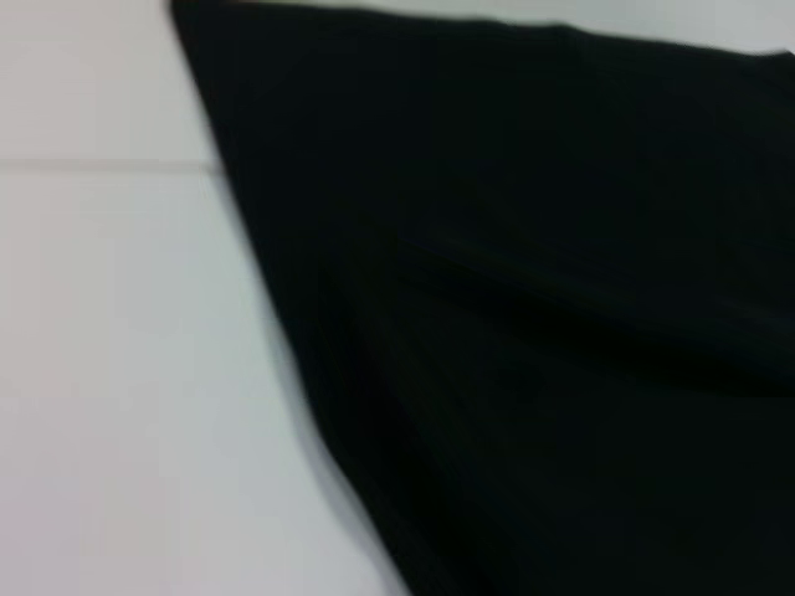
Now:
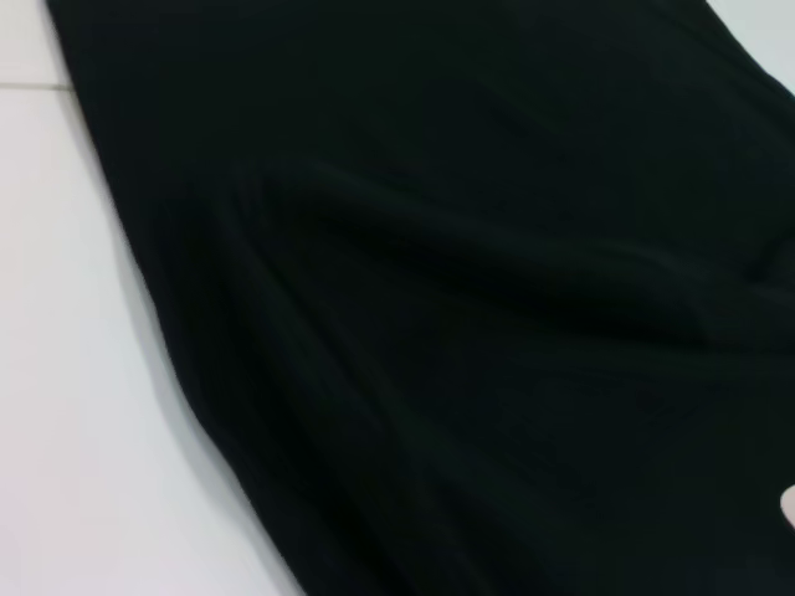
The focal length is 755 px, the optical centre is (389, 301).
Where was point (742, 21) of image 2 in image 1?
out of view
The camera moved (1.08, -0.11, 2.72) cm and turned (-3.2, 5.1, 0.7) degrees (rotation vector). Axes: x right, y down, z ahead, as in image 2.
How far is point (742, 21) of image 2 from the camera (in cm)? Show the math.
Same point in image 1: out of view, so can't triangulate
Depth ≈ 65.5 cm
